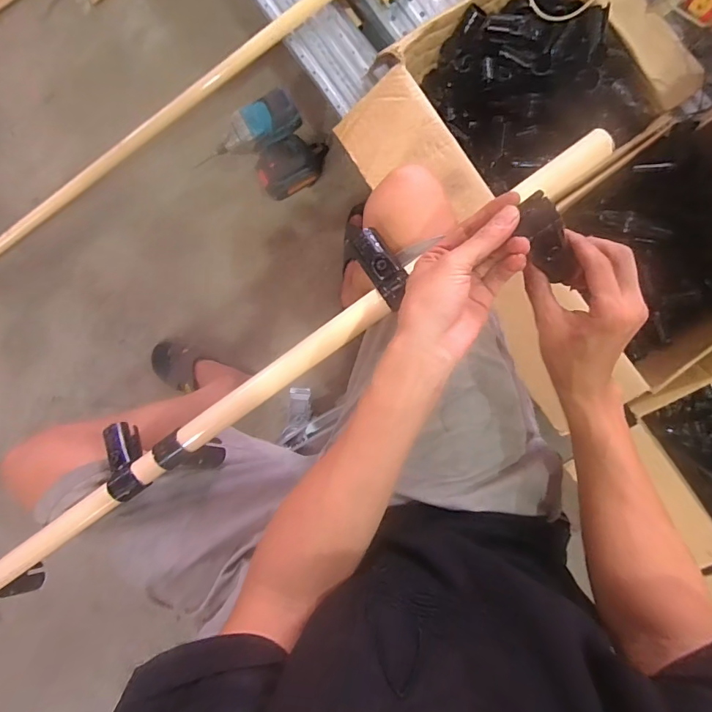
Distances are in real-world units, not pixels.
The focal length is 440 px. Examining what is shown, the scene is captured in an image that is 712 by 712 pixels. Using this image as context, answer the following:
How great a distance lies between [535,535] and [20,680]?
1.44 metres

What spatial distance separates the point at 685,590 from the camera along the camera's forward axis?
1.138ft

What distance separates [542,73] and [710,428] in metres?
0.65

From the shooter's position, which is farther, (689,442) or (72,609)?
(72,609)

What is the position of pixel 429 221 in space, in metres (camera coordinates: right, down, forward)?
(0.073, -0.134, 0.442)

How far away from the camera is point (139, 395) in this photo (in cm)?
99.8

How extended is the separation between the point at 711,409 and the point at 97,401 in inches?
47.79

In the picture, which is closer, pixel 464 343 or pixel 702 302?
pixel 464 343

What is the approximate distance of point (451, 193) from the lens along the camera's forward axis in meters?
0.61

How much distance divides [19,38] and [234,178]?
0.58 meters

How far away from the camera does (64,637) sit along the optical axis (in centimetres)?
116.6

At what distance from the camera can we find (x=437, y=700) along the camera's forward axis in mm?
262

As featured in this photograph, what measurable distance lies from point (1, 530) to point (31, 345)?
0.42 meters

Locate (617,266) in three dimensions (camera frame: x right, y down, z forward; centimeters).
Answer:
(20.9, -7.2, 35.4)

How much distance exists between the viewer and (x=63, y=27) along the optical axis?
967 millimetres

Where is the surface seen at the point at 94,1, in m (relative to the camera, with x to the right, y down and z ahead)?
(-0.569, -0.769, 0.963)

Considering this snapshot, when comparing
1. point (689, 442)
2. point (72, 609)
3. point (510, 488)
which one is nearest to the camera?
point (510, 488)

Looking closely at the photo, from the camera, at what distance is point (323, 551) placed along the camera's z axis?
341mm

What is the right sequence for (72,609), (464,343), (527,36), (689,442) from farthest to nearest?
(72,609), (689,442), (527,36), (464,343)

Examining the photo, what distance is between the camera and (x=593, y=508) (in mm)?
385

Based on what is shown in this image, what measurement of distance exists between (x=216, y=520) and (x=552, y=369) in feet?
1.27

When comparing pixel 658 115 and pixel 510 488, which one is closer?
pixel 510 488

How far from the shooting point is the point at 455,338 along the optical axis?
0.34 metres
